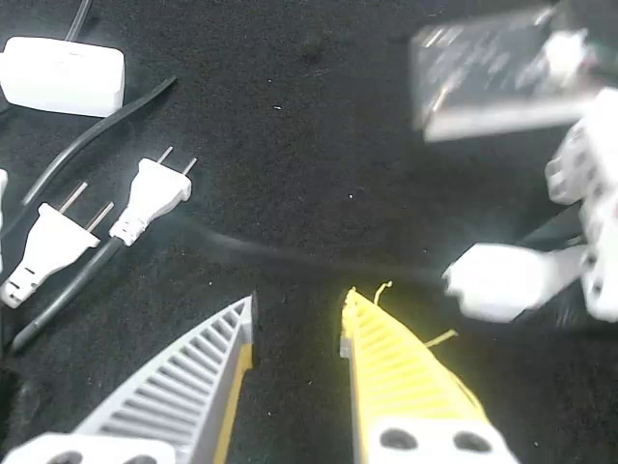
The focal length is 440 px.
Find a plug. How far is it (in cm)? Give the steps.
Position in the image: (159, 188)
Endpoints: (130, 188), (174, 207)
Size in the image = √((174 − 130)² + (207 − 188)²) = 48 px
True size ≈ 2.1 cm
Distance from the camera = focal length × true size ÷ size in the image = 440 × 2.1 ÷ 48 = 19.2 cm
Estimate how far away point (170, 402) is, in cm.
8.6
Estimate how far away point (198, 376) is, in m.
0.095
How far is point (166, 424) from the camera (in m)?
0.081
